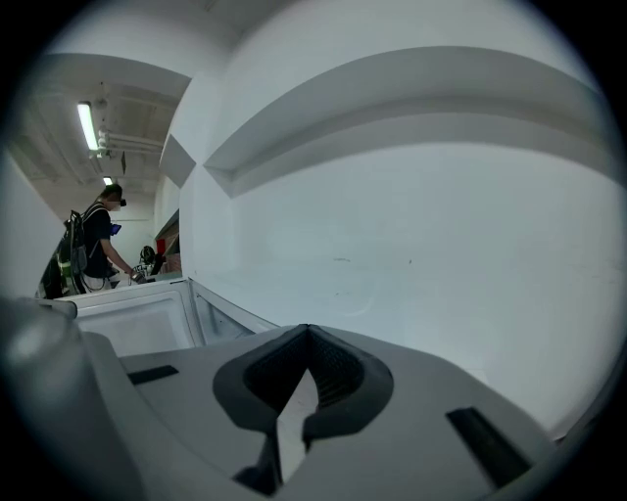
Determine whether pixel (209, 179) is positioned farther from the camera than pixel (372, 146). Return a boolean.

True

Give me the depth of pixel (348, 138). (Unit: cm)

36.2 centimetres.

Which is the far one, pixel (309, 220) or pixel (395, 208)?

Pixel (309, 220).

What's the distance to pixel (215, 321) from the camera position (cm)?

35.5 centimetres.

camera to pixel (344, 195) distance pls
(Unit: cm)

38.6 centimetres.

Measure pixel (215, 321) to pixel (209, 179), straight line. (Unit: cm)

64.0 centimetres.

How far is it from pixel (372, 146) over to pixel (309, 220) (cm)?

28.1 centimetres.

